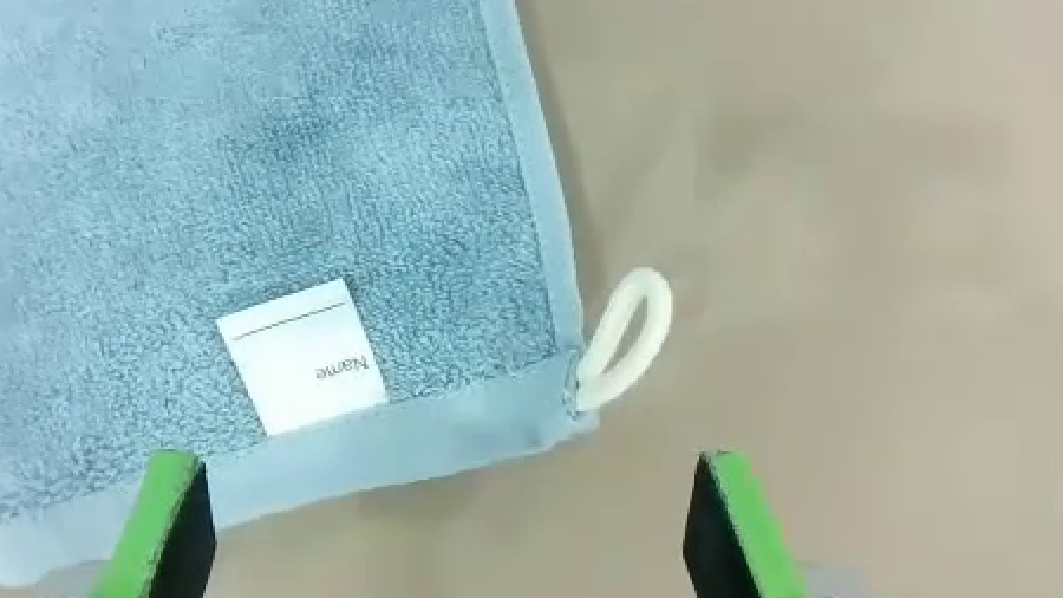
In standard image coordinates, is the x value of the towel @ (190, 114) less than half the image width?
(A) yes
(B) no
(A)
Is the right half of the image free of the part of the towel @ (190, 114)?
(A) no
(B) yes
(B)
